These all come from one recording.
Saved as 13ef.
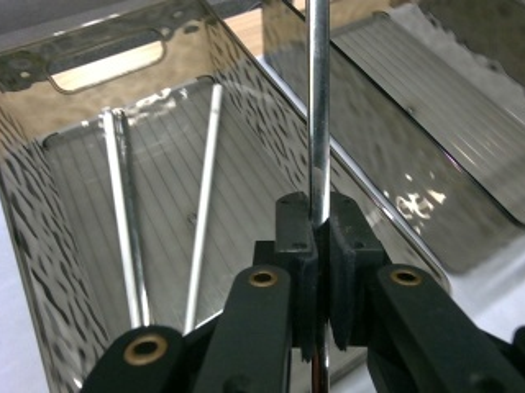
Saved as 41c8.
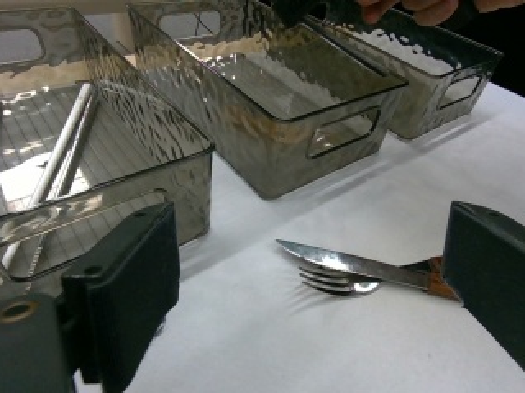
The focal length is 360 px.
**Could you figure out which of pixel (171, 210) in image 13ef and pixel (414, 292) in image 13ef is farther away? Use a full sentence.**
Of the pair pixel (171, 210) in image 13ef and pixel (414, 292) in image 13ef, the one farther out is pixel (171, 210) in image 13ef.

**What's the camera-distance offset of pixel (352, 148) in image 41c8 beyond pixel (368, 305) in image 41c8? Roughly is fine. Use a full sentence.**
The range offset of pixel (352, 148) in image 41c8 beyond pixel (368, 305) in image 41c8 is 9 cm.

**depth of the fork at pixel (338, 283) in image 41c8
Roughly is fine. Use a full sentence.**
The fork at pixel (338, 283) in image 41c8 sits 23 cm from the camera.

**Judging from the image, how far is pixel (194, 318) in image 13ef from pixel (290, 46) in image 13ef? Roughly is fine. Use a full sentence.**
A string stretched from pixel (194, 318) in image 13ef to pixel (290, 46) in image 13ef would measure 21 cm.

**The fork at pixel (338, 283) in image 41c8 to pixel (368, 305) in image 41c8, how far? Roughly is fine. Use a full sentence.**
The direct distance between the fork at pixel (338, 283) in image 41c8 and pixel (368, 305) in image 41c8 works out to 2 cm.

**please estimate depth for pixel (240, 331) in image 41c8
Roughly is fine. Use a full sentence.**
In camera coordinates, pixel (240, 331) in image 41c8 has a depth of 21 cm.

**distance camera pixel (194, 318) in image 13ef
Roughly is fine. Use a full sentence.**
Along the camera's viewing axis, pixel (194, 318) in image 13ef is 21 cm out.

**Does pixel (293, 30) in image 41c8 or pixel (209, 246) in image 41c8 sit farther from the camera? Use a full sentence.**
Between pixel (293, 30) in image 41c8 and pixel (209, 246) in image 41c8, the greater distance from the camera belongs to pixel (293, 30) in image 41c8.

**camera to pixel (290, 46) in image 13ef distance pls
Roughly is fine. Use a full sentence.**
Looking through the camera, pixel (290, 46) in image 13ef is about 28 cm away.

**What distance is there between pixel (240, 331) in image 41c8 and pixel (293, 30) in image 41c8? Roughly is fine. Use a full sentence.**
The straight-line distance between pixel (240, 331) in image 41c8 and pixel (293, 30) in image 41c8 is 34 cm.

